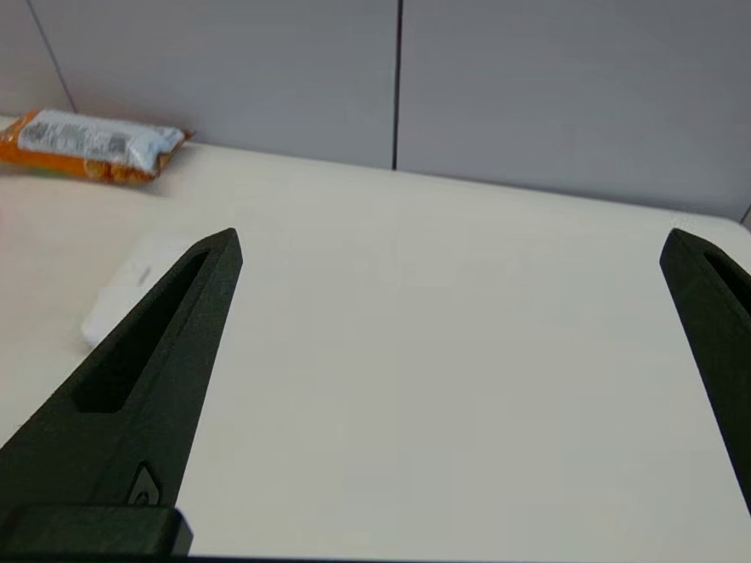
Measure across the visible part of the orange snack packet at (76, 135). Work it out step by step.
Real size ≈ 7.4 cm
Edge pixels: (71, 175), (80, 114)
Size in the image = √((80 − 71)² + (175 − 114)²) = 62 px
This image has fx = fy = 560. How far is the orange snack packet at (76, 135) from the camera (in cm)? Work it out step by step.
Depth = focal length × real size ÷ size in the image = 560 × 7.4 ÷ 62 = 66.8 cm
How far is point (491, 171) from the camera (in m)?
0.642
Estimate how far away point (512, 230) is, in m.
0.634
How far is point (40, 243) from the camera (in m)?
0.595
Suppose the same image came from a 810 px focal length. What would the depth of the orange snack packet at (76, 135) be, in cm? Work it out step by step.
Depth = focal length × real size ÷ size in the image = 810 × 7.4 ÷ 62 = 96.7 cm
